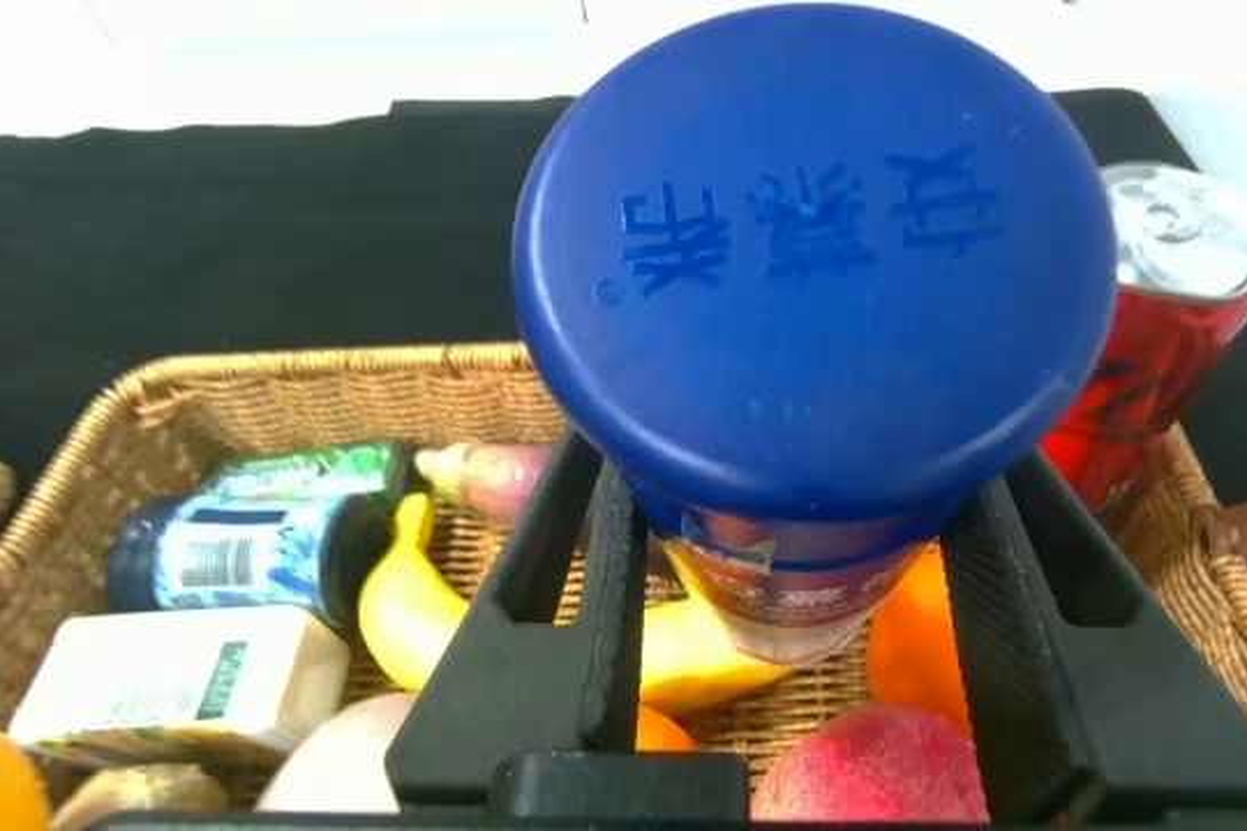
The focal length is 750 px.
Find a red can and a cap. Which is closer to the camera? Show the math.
Red can: at (1201, 245), depth ≈ 19.2 cm
Cap: at (816, 250), depth ≈ 6.6 cm
Compare the depths: 6.6 < 19.2
Closer: cap
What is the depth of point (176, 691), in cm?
23.6
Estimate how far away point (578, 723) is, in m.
0.07
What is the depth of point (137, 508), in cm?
28.1
